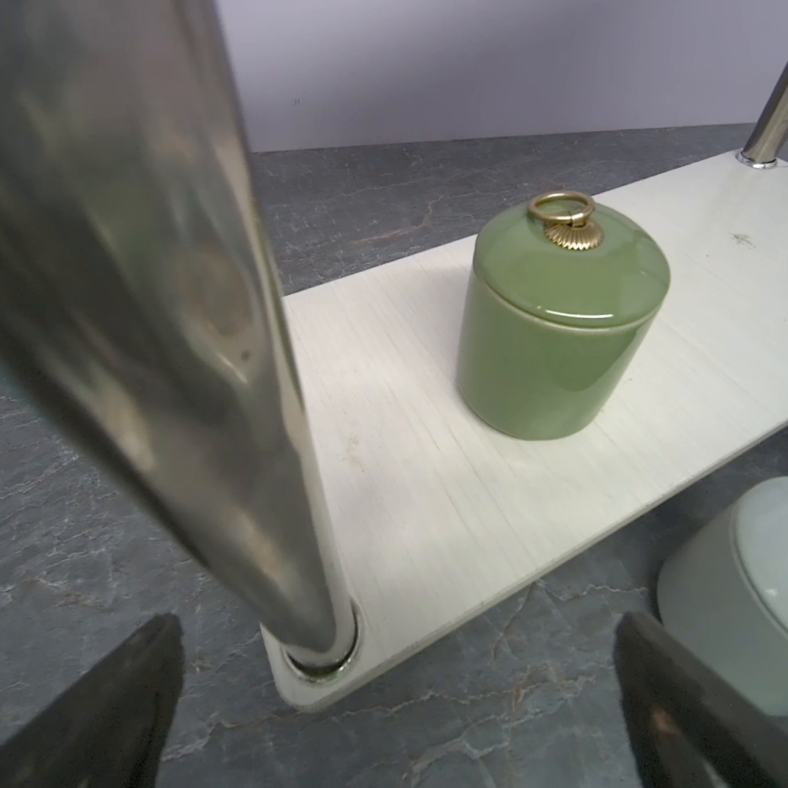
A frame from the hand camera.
- width (the glossy olive green canister at (572, 274)): 6.8 cm.
